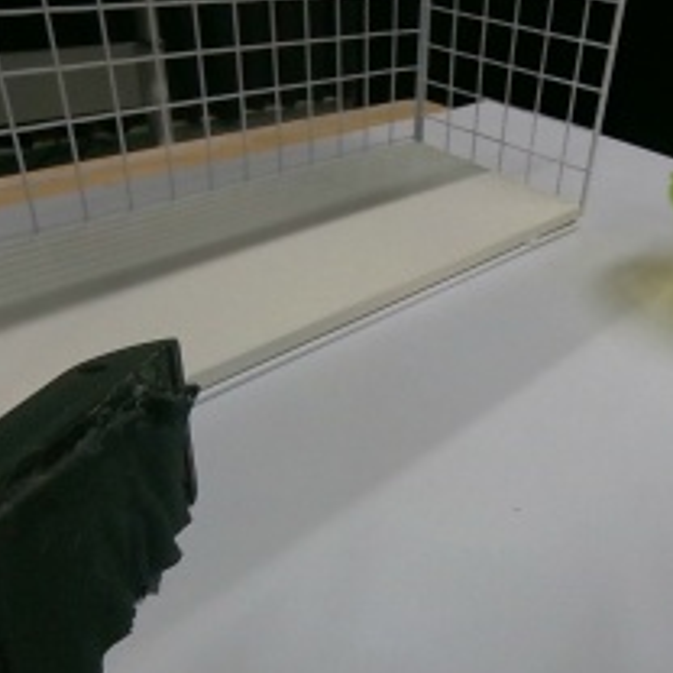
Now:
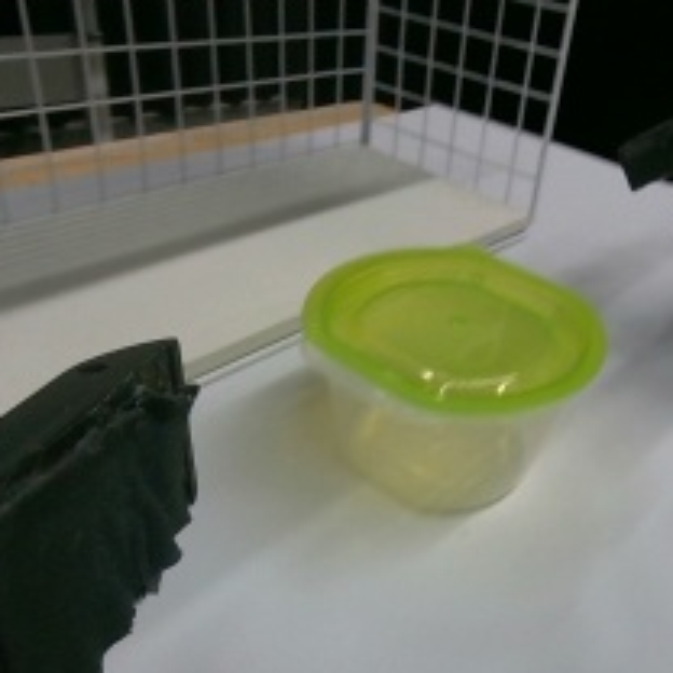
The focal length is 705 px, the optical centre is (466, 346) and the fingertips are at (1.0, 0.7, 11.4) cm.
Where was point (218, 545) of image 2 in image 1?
[257, 535]
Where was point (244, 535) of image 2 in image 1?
[283, 525]
